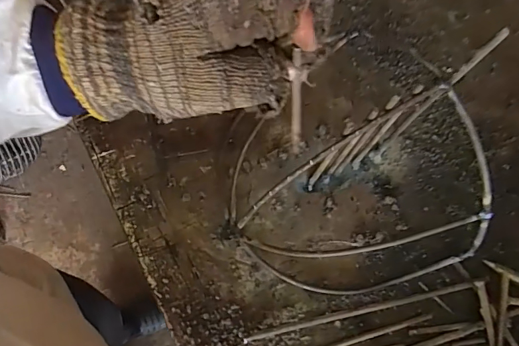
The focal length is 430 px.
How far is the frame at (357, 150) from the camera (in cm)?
34.8
